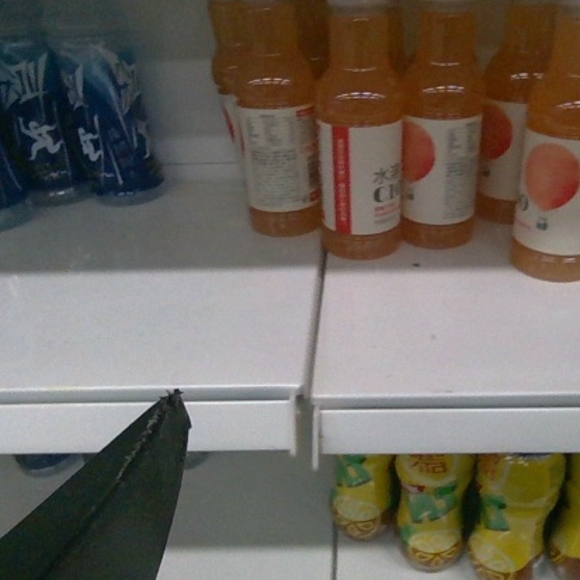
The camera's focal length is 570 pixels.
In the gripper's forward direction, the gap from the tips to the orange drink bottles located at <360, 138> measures 31 cm.
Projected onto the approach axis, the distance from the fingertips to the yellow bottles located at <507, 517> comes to 22 cm.
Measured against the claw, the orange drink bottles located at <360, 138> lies left.
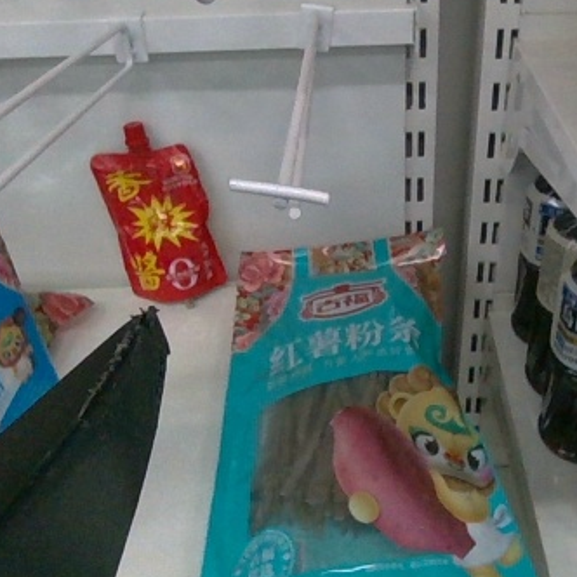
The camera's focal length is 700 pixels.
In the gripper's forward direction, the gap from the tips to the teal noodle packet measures 25 cm.
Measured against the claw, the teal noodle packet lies left.
